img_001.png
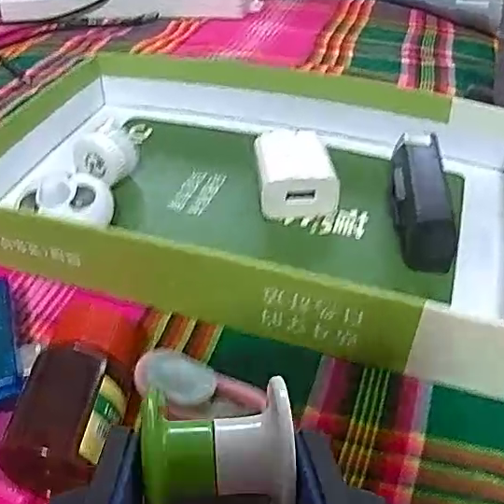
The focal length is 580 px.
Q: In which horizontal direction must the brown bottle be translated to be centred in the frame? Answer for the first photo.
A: Right.
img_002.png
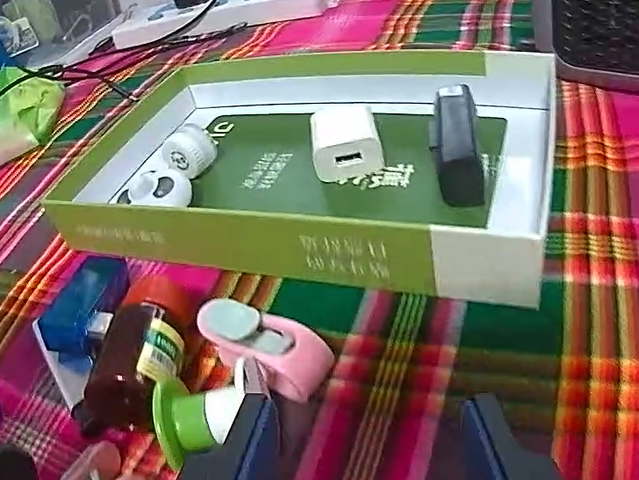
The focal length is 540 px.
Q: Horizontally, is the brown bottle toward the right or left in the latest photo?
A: Left.
